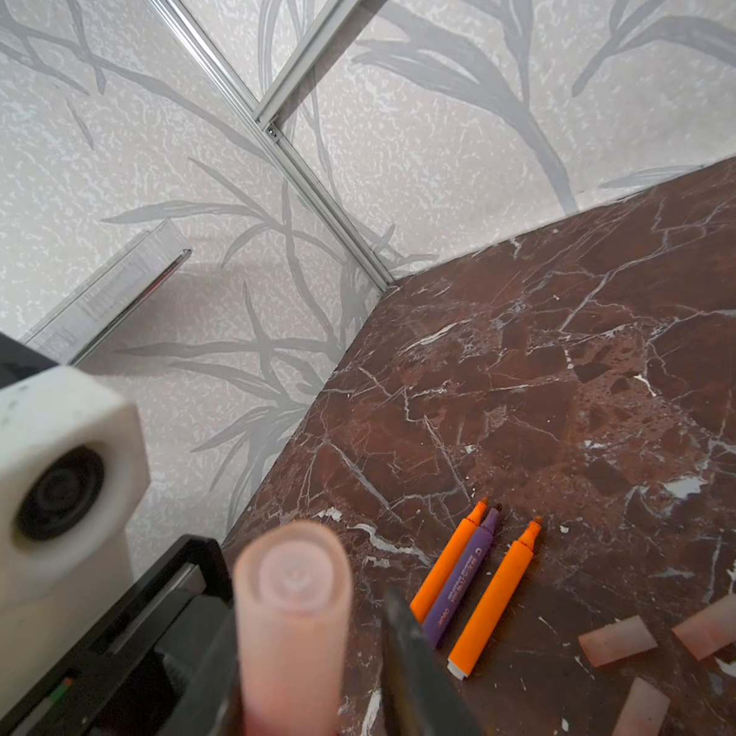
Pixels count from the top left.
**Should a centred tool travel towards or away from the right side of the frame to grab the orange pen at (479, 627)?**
towards

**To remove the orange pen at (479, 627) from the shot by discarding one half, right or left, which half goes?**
right

